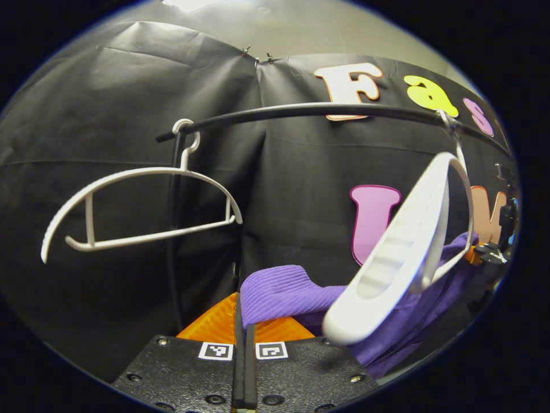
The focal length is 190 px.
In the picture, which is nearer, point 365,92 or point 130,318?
point 130,318

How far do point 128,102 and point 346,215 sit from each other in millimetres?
645

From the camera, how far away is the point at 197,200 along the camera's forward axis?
0.421 meters

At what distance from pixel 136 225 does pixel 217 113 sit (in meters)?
0.419

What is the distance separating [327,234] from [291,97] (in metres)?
0.611

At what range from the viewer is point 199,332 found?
70mm

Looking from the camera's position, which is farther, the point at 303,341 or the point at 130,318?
the point at 130,318

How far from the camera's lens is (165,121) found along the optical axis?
1.074 feet

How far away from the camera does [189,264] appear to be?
405 mm

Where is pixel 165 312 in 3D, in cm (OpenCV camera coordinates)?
(-27.7, 32.6, 34.4)

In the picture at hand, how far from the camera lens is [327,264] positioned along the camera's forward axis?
0.493 m

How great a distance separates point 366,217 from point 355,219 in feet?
0.115

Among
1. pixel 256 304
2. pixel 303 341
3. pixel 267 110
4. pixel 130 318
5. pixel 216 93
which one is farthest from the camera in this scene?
pixel 216 93

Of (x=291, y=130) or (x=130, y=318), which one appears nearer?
(x=130, y=318)

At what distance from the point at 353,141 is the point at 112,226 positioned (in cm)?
67.9

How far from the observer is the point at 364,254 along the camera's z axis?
455mm

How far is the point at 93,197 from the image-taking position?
20.2cm

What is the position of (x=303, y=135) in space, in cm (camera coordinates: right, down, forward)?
(10.6, -27.9, 59.0)

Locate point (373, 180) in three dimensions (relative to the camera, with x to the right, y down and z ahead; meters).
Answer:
(0.294, -0.086, 0.481)

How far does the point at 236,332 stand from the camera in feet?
0.250

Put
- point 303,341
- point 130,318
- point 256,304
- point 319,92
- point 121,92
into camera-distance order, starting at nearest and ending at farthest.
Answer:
point 303,341
point 256,304
point 121,92
point 130,318
point 319,92

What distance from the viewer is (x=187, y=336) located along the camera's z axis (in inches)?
2.49

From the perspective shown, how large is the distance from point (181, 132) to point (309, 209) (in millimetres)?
430
